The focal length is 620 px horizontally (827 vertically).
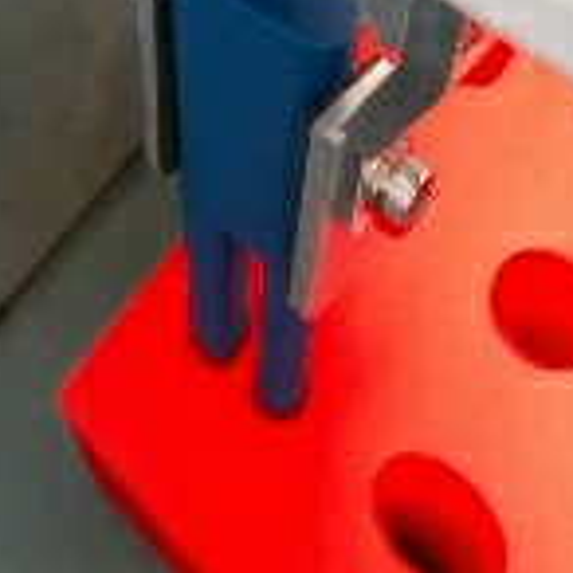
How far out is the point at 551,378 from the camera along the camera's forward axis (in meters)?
0.19

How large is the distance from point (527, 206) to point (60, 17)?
8.11 inches

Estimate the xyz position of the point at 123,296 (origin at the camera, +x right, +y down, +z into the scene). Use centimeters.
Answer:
(-7.2, 0.3, 26.7)

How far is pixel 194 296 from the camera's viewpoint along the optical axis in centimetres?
17.4

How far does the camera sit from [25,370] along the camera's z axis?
0.25 m

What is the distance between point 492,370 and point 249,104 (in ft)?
0.36

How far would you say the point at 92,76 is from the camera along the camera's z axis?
0.28 metres

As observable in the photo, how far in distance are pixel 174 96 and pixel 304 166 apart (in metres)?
0.04

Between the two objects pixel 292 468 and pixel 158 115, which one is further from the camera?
pixel 292 468

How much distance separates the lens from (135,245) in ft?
0.92

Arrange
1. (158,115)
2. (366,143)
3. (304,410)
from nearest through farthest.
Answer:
1. (366,143)
2. (158,115)
3. (304,410)

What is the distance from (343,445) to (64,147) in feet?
0.57

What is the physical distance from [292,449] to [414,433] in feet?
0.12

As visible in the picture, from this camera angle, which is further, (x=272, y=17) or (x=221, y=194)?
(x=221, y=194)

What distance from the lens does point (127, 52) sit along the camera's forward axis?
0.30 m

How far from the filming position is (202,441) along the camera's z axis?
7.20 inches

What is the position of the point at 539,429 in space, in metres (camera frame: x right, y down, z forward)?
(0.073, 0.031, 0.186)

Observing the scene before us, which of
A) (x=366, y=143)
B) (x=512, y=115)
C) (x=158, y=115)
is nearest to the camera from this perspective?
(x=366, y=143)

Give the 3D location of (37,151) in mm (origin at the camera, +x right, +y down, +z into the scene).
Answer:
(-113, -46, 269)

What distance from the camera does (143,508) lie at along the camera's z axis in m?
0.18

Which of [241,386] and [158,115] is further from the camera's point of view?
[241,386]

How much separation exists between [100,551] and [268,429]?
0.266 feet

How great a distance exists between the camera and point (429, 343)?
19.9 cm
